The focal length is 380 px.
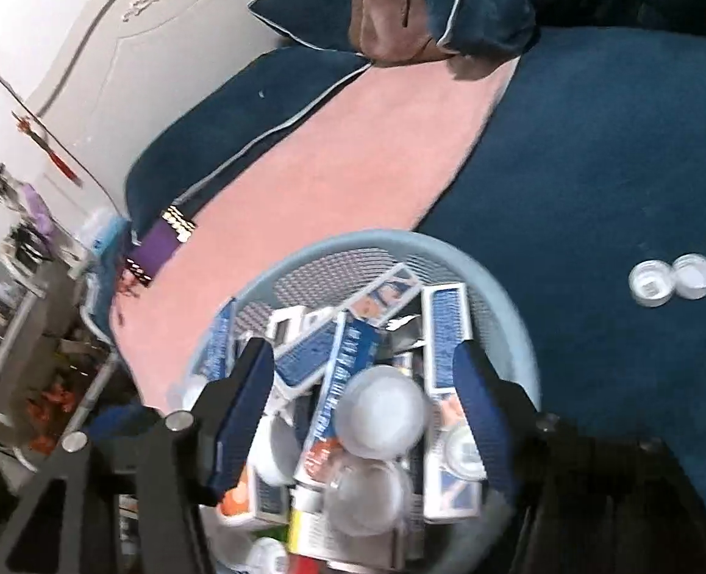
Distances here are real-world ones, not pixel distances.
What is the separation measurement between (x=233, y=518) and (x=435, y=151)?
0.418 metres

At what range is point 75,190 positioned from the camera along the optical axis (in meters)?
0.769

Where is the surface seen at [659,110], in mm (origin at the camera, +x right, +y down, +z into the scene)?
(322, -176, 259)

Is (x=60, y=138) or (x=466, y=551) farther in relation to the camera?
(x=60, y=138)

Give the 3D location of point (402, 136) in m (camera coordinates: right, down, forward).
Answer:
(0.068, -0.206, 0.484)

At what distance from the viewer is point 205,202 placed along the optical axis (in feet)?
2.175

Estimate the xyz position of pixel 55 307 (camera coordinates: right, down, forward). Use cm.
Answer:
(-78.5, 7.0, 76.3)

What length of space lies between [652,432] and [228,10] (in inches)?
48.91

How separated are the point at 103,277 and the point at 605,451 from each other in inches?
37.40

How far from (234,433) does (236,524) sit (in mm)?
128

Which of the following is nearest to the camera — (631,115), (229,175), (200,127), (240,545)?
(240,545)

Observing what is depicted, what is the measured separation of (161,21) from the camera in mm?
748

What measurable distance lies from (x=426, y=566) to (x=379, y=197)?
372 mm

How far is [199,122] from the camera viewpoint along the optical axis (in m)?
0.780

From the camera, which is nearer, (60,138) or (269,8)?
(60,138)

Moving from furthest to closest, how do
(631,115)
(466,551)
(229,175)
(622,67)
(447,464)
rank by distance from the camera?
(229,175) → (622,67) → (631,115) → (447,464) → (466,551)

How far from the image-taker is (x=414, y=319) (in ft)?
0.679

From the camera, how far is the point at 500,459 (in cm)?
7.5

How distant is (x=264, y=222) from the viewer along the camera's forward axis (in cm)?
52.8

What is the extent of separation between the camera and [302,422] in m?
0.191

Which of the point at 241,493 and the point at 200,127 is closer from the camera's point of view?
the point at 241,493

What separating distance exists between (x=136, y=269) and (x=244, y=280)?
0.314m

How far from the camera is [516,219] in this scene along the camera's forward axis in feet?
0.993
